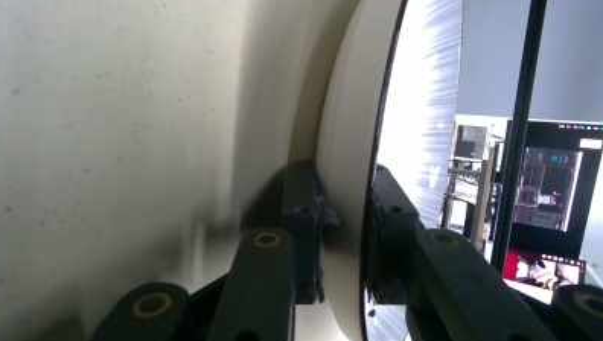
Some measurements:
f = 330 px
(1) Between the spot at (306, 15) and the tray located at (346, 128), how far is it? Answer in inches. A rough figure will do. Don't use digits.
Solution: Two inches
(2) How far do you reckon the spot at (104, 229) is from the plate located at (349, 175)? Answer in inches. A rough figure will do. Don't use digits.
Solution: Two inches
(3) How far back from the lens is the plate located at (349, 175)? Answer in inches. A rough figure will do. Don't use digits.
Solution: Three inches
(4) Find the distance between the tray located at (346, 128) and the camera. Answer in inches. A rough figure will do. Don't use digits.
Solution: Three inches
